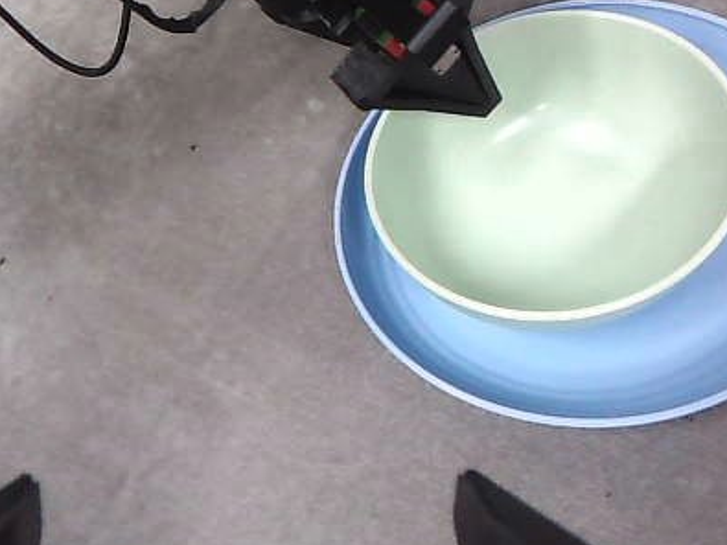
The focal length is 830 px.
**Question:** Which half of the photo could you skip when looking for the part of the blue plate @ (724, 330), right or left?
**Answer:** left

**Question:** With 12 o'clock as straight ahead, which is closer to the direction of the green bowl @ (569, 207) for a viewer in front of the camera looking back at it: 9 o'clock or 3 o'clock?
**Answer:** 9 o'clock

